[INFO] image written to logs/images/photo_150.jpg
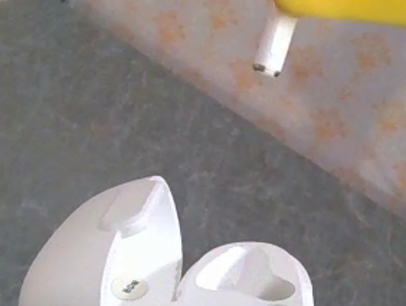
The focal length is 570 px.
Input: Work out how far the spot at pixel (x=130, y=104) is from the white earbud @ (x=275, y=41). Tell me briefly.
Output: Roughly 64.4 cm in a straight line.
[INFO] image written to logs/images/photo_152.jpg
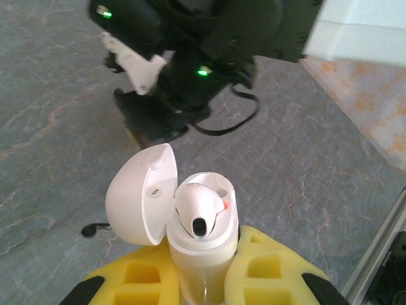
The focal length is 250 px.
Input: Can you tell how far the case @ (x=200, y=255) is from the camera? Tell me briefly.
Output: 6.4 cm or so.
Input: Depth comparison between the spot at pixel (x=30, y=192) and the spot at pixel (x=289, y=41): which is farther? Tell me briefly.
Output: the spot at pixel (x=30, y=192)
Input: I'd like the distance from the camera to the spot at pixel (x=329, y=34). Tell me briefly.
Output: About 15.1 cm.
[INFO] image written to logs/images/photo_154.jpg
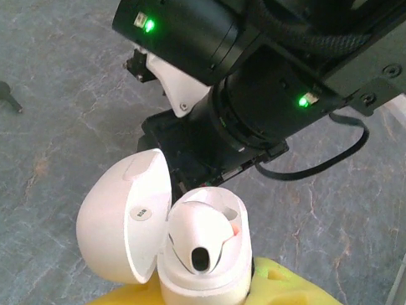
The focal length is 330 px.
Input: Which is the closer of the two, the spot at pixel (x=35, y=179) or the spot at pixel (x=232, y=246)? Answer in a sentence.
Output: The closer one is the spot at pixel (x=232, y=246).
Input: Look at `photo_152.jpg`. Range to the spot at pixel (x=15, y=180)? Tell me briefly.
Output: Maybe 28.2 cm.
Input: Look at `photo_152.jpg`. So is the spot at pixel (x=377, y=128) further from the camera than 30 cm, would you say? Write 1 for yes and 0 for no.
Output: 1
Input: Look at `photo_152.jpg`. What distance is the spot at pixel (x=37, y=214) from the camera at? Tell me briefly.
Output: 27.3 cm, roughly.
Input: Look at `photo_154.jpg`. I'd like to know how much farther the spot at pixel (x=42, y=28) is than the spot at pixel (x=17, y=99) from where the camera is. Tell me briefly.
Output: 4.7 cm.
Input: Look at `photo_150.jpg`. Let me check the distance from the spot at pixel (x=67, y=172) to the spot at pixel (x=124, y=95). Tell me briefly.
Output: ~18.3 cm
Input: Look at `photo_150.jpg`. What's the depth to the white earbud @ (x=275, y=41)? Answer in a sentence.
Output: That's 12.1 cm.
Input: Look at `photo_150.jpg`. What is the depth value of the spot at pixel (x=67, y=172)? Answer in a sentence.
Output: The camera is 61.5 cm from the spot at pixel (x=67, y=172).
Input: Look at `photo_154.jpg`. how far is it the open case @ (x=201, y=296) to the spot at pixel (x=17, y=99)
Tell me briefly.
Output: 30.5 cm or so.
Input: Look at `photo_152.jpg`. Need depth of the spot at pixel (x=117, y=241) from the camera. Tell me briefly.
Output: Close to 29.2 cm.
